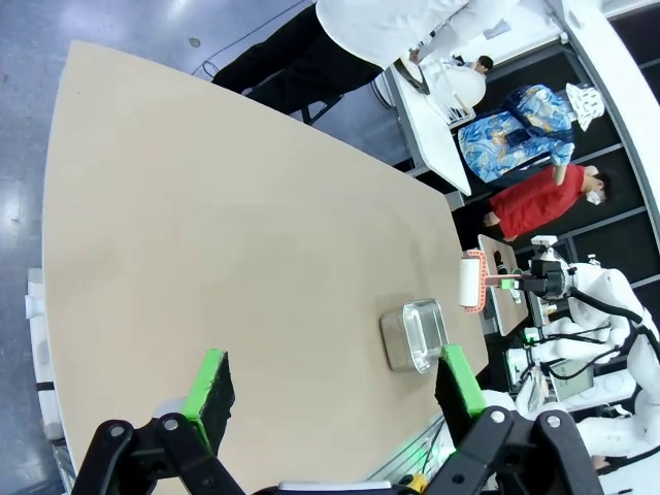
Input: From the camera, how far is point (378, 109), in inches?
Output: 134.9 inches.
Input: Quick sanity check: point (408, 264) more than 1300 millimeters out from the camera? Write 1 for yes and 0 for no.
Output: 0
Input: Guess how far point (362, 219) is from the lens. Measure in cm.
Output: 71.3 centimeters.
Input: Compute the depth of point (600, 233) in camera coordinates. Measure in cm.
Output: 355.7 centimeters.
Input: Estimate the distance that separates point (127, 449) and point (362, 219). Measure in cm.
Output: 65.1 centimeters.
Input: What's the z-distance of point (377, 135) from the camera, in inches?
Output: 123.7 inches.
